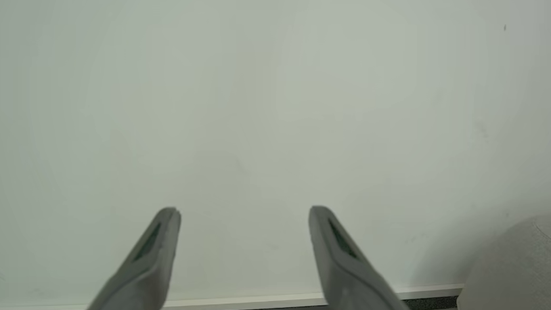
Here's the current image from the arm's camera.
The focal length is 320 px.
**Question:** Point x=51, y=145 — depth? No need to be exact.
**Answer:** 47 cm

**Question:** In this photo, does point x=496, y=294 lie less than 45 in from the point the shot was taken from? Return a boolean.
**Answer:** True

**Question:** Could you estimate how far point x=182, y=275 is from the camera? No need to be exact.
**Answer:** 61 cm

